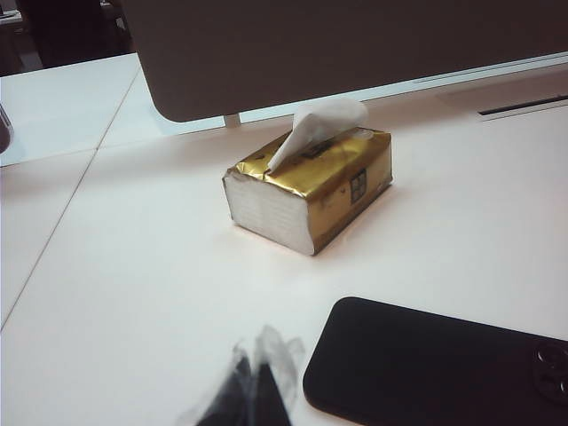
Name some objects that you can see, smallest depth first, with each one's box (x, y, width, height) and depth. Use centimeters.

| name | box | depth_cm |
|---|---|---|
| black smartphone | [304, 297, 264, 129] | 23.3 |
| gold tissue pack | [223, 128, 169, 127] | 30.9 |
| dark desk divider panel | [122, 0, 446, 121] | 53.5 |
| black smartphone | [0, 104, 13, 50] | 54.9 |

